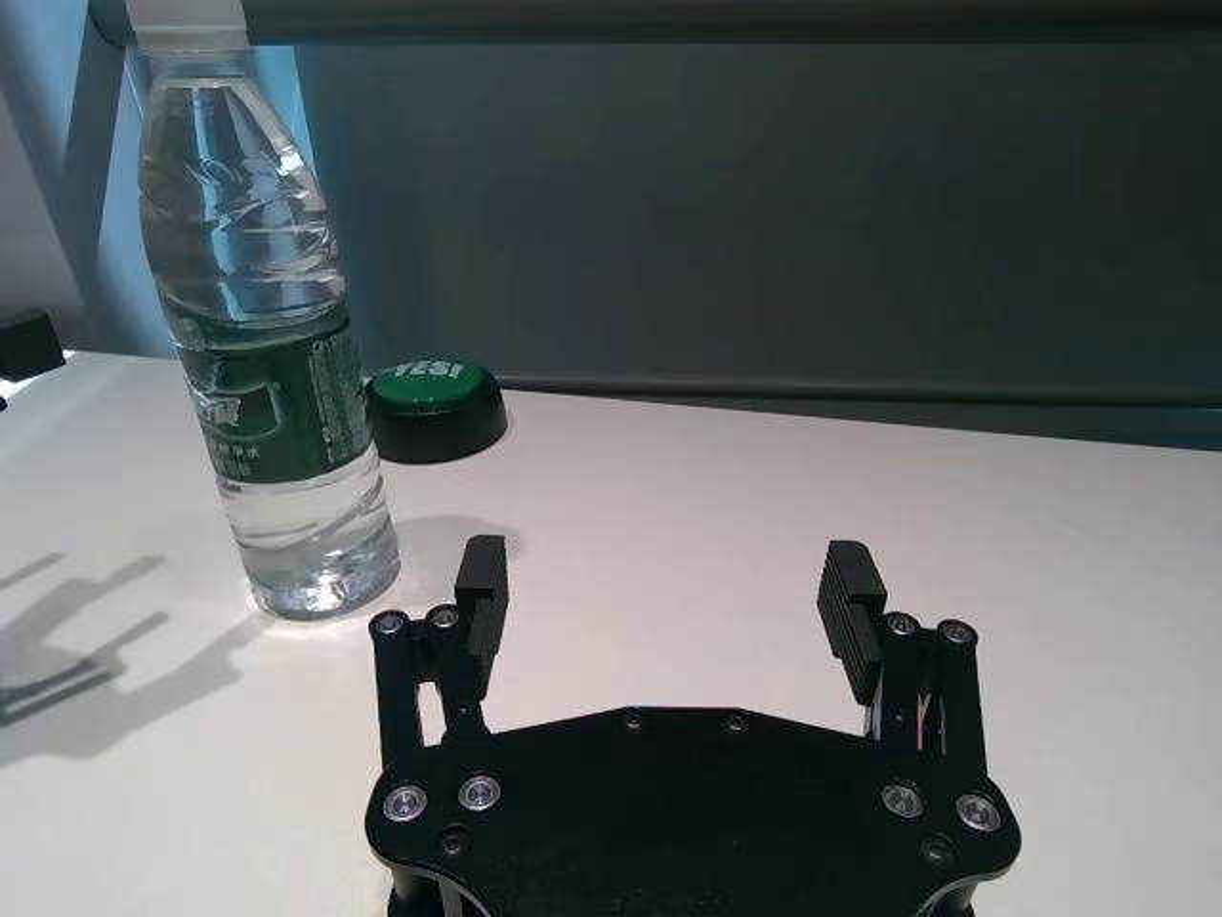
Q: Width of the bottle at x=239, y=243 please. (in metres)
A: around 0.056 m
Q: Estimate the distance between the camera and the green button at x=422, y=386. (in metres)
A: around 0.429 m
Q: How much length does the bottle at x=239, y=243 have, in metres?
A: around 0.204 m
